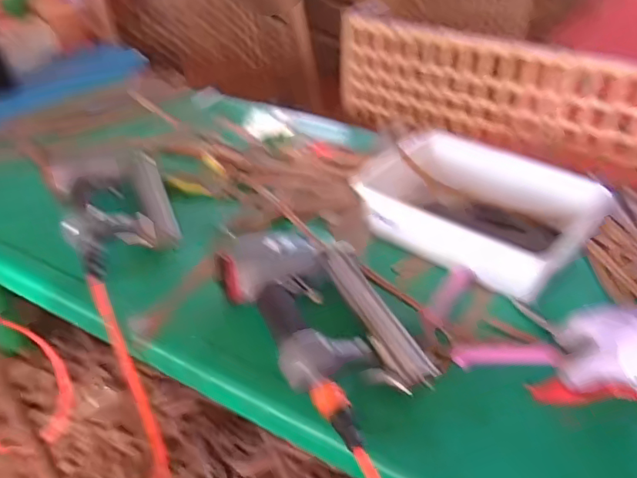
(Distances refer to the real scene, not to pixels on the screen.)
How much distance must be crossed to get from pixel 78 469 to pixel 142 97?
2.228 ft

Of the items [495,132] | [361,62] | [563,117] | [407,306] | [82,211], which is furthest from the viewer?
[361,62]

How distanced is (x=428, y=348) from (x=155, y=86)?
0.788 metres

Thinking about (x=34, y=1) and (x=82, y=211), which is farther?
(x=34, y=1)

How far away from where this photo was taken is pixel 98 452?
93.7 cm

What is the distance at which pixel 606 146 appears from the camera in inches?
34.14

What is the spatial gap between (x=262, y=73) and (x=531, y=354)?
4.924ft

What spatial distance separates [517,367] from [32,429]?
2.799ft

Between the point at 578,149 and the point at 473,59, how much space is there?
229mm

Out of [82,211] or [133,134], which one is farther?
[133,134]

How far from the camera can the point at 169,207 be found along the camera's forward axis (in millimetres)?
752

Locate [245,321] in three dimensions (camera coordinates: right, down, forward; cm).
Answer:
(-7.5, 8.4, 55.9)

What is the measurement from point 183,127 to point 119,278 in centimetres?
43.9

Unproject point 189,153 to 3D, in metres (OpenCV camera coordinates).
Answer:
(-0.211, -0.139, 0.894)

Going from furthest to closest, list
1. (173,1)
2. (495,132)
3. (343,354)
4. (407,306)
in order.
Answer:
(173,1), (495,132), (407,306), (343,354)

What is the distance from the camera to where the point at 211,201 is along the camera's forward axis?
2.557 feet

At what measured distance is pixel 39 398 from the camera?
105.2 cm

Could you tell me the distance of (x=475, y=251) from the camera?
0.633 meters

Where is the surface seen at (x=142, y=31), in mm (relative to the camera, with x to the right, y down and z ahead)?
(-509, -597, 1570)

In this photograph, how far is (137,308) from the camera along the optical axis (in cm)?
62.8

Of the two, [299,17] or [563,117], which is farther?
[299,17]

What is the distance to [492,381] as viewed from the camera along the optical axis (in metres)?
0.538

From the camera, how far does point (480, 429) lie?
508 millimetres
